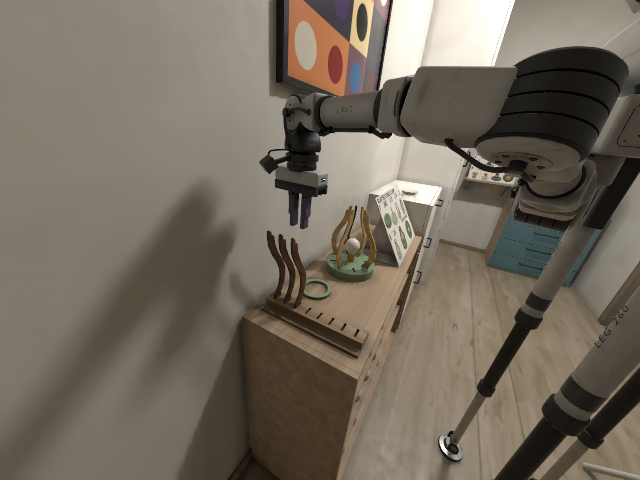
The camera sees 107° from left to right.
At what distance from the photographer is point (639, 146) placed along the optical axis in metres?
0.345

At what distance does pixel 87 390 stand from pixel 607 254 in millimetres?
3317

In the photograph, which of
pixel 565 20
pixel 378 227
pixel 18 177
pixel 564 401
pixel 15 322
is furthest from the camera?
pixel 565 20

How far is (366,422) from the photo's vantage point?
1099mm

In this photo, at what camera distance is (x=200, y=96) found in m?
0.407

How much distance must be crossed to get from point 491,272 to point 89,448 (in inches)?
121.18

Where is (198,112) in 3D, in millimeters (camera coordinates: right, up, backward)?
(-211, 221, -411)

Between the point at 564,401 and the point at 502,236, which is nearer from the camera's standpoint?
the point at 564,401

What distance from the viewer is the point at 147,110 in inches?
13.62

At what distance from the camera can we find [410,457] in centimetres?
99.0

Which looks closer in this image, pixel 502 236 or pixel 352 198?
pixel 352 198

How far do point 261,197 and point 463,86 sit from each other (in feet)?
1.555

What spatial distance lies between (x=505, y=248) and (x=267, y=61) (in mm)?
2900

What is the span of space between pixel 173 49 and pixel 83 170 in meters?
0.219

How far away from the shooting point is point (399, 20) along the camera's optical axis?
1107 mm

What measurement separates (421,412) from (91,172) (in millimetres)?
1492

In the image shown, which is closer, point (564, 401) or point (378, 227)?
point (564, 401)

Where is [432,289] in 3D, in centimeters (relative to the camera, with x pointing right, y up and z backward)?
(101.9, -44.8, -214.4)

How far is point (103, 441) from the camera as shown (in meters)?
0.419

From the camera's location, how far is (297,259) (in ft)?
1.947

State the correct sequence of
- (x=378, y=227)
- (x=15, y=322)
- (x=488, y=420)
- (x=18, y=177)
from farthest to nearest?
(x=488, y=420) > (x=378, y=227) > (x=15, y=322) > (x=18, y=177)

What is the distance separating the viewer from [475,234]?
116.07 inches

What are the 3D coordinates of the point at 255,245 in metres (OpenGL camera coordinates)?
(-0.174, -0.015, -0.637)
